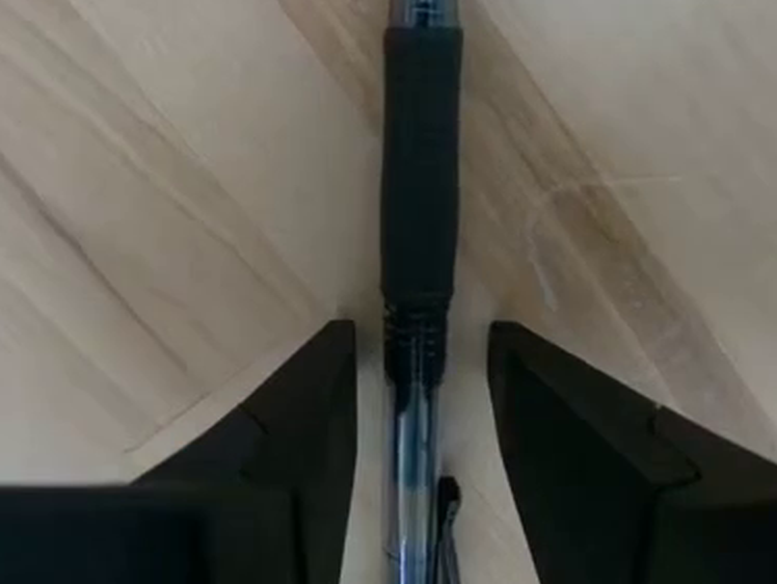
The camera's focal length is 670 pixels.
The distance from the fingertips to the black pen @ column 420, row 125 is 1.7 in.
